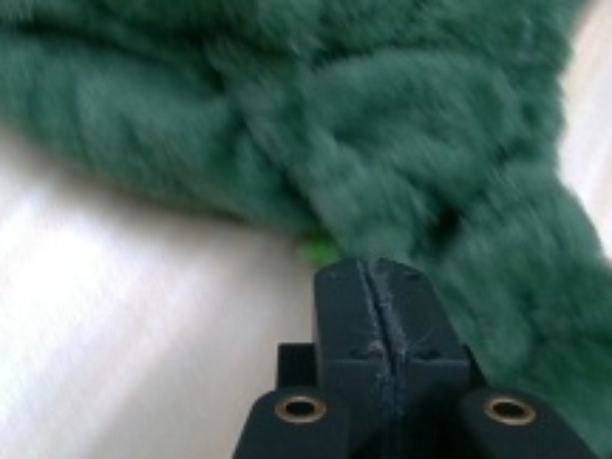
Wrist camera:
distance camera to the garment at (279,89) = 13.1 cm
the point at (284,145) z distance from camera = 12.8 cm
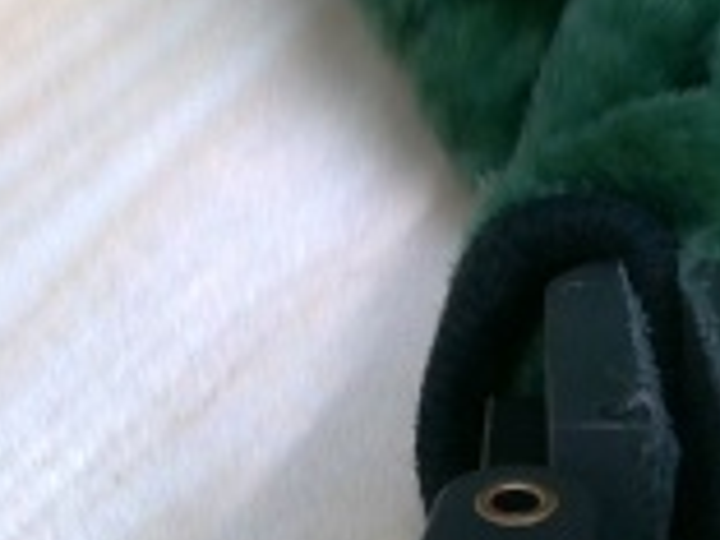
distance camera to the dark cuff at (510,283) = 9.6 cm
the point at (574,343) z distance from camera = 8.3 cm
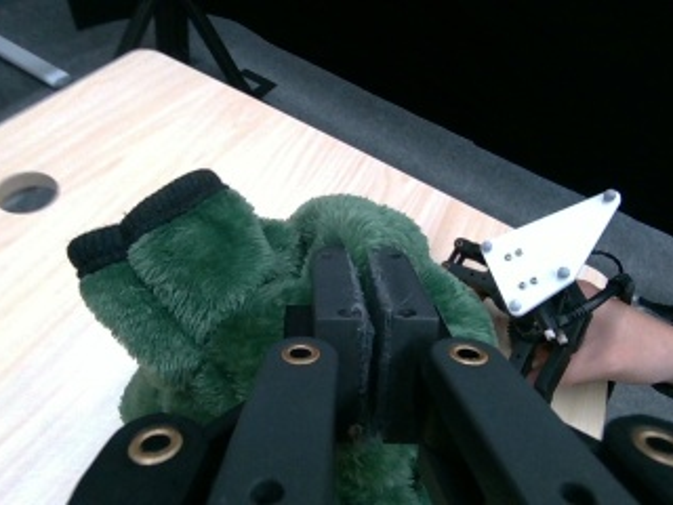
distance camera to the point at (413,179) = 50.9 cm
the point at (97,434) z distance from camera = 28.5 cm
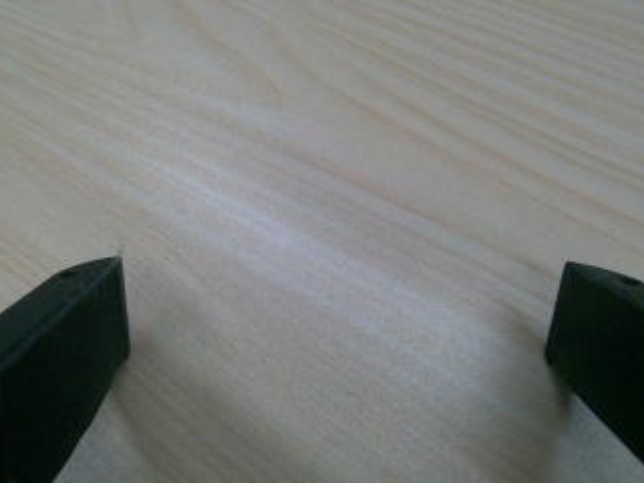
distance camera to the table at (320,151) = 12.3 cm
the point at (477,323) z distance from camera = 10.2 cm
